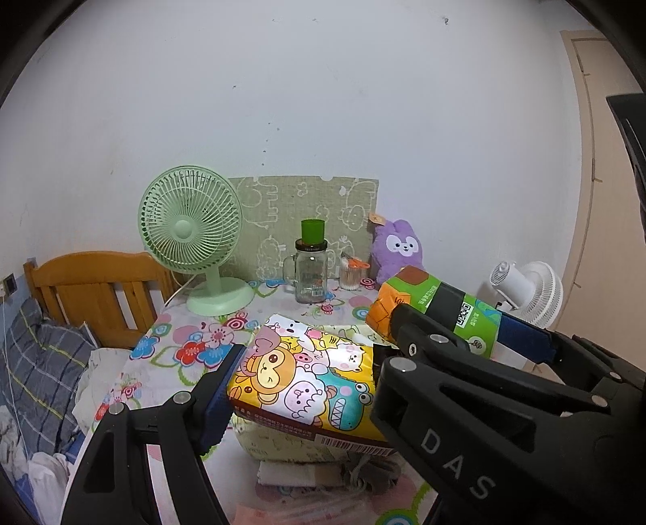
Compute the depth of the folded white cloth located at 295,473 in camera coordinates. (in inches) No need to be exact.
Answer:
About 8 inches.
How far away does the spot at pixel 194,179 sit from the point where this was shot? (in inches) No need to be exact.
Answer:
About 14 inches.
Does the camera see the spot at pixel 189,124 from a shorter distance than the green pack located at 440,307?
Answer:
No.
So how far away from us is the spot at pixel 258,395 in this picture? (in inches) No need to be exact.
Answer:
About 3 inches.
